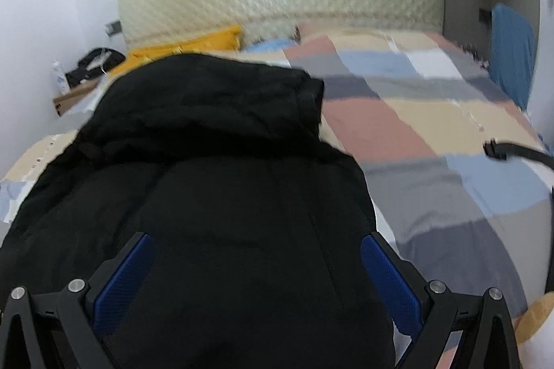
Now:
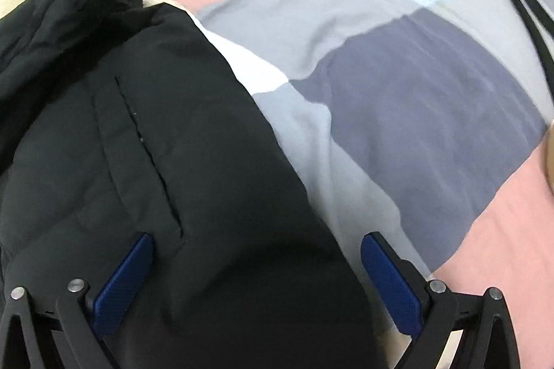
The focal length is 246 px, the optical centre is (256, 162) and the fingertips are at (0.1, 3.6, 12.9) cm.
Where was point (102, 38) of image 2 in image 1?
[294, 143]
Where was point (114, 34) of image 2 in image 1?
[302, 147]
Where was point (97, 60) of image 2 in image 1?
[282, 157]
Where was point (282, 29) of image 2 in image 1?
[403, 207]
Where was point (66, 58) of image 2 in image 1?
[264, 140]
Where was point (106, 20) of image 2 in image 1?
[303, 135]
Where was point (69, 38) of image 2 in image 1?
[280, 133]
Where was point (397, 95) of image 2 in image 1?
[443, 269]
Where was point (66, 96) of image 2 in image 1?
[244, 161]
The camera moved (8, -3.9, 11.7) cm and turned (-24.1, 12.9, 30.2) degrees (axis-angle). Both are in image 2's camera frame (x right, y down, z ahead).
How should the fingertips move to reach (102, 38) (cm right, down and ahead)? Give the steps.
In image 1: (294, 143)
Lens distortion: too large to triangulate
Depth ≈ 18.8 cm
Right of the camera ≈ -15.5 cm
Down from the camera ≈ -12.5 cm
From the fingertips = (right, down, depth) − fingertips = (-15.5, -12.5, 18.8) − (0.1, 3.6, 12.9) = (-15.6, -16.1, 5.9) cm
Between the fingers? no
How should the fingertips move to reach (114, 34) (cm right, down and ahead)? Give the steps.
In image 1: (302, 147)
Lens distortion: too large to triangulate
Depth ≈ 19.1 cm
Right of the camera ≈ -14.2 cm
Down from the camera ≈ -12.8 cm
From the fingertips = (right, down, depth) − fingertips = (-14.2, -12.8, 19.1) − (0.1, 3.6, 12.9) = (-14.3, -16.4, 6.2) cm
Between the fingers? no
